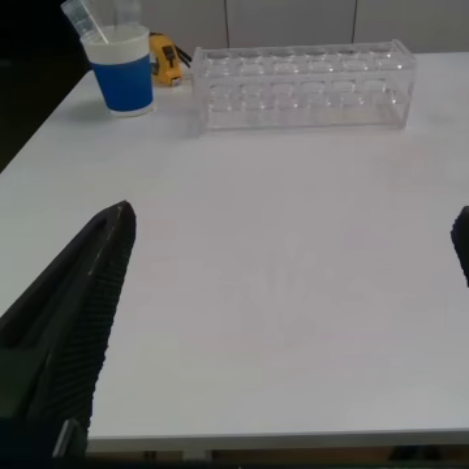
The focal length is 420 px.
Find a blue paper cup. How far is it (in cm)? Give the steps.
Position in the image: (119, 57)
Edges: (114, 28), (120, 116)
Apparent span = sqrt((120 - 114)**2 + (116 - 28)**2) = 88 px
Real span ~ 9.9 cm
Depth = focal length * real span / apparent span = 420 * 9.9 / 88 = 47.2 cm
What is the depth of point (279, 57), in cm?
47.8
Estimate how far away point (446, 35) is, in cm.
113.1
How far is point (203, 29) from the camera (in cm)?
130.4
